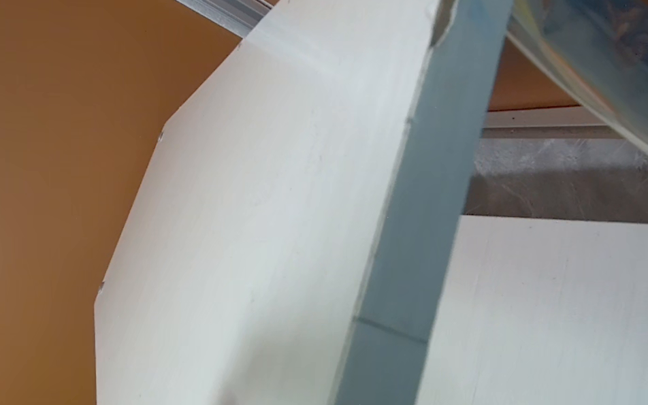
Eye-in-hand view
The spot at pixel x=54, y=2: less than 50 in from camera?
Yes
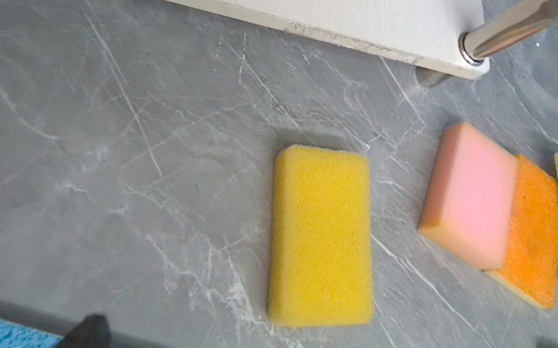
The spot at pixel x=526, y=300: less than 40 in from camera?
Yes
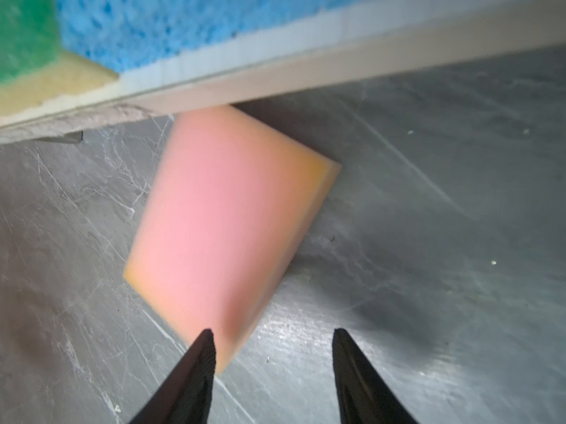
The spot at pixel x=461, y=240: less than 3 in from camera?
No
